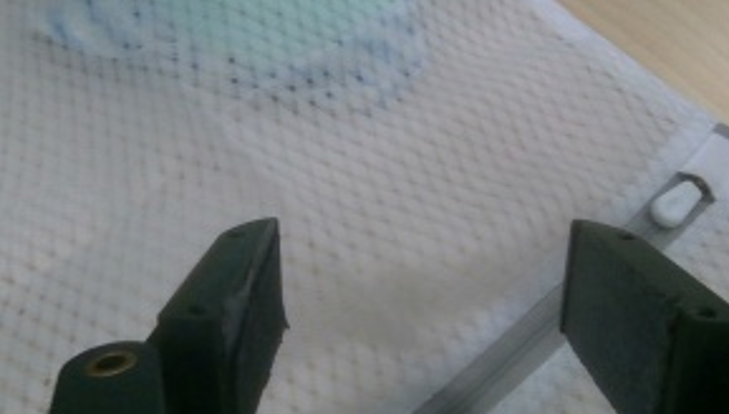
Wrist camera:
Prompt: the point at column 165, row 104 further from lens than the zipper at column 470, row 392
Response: yes

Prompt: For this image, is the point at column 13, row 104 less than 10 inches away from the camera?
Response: yes

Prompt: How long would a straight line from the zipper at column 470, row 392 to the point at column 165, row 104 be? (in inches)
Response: I'd say 5.5 inches.

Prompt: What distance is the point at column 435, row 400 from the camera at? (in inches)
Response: It's roughly 6.0 inches from the lens.

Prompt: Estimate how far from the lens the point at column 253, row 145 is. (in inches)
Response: 7.4 inches.

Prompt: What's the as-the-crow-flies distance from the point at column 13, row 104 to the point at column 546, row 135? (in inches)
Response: Best guess: 7.6 inches.

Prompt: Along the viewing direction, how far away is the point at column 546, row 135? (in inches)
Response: 7.8 inches.

